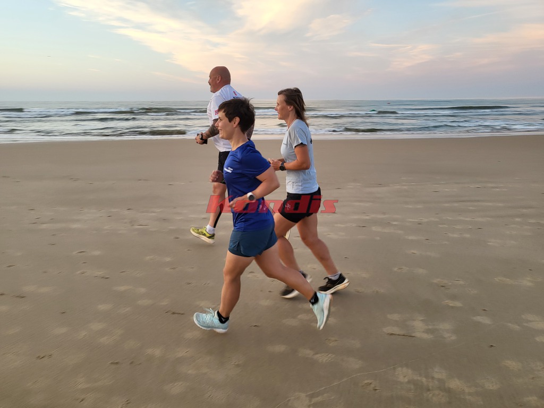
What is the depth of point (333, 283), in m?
3.207
